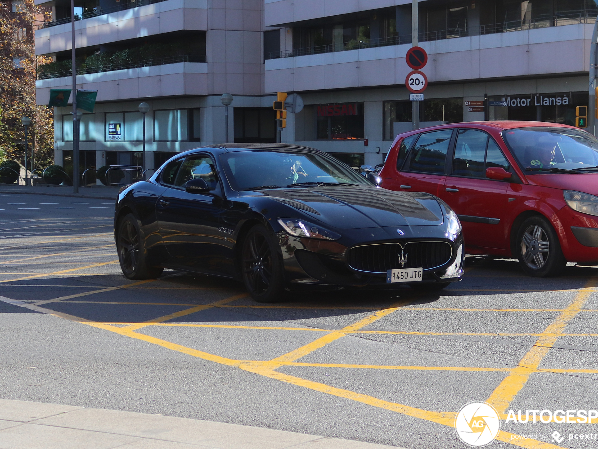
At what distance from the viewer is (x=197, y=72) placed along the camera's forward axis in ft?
142

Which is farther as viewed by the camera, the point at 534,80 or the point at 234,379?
the point at 534,80

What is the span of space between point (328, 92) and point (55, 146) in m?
24.5

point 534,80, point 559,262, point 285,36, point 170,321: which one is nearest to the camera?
point 170,321

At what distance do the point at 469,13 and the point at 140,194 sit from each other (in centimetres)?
2623

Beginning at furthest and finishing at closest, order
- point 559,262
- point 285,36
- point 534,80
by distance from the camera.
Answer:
point 285,36, point 534,80, point 559,262

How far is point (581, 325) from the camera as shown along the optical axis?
22.5 ft

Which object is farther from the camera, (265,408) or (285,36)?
(285,36)

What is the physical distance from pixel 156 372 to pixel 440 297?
3.47 metres

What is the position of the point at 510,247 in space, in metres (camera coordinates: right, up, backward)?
(2.30, -0.25, -9.69)

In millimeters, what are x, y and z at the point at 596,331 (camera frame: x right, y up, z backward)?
(2214, -794, -6657)

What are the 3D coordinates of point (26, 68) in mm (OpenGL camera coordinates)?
(-20181, 11511, -65625)

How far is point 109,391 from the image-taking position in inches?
199

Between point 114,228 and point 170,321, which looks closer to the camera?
point 170,321

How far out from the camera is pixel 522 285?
894 centimetres

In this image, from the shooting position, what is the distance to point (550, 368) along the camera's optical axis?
18.1 ft

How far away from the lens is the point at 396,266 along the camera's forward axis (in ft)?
24.9

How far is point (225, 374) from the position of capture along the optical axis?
216 inches

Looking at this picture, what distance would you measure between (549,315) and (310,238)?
2.05 meters

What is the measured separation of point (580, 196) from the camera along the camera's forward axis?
9.03 meters

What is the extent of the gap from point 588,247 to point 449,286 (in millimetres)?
1444

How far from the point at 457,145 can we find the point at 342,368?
553 cm

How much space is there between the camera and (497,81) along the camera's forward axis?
33.5m
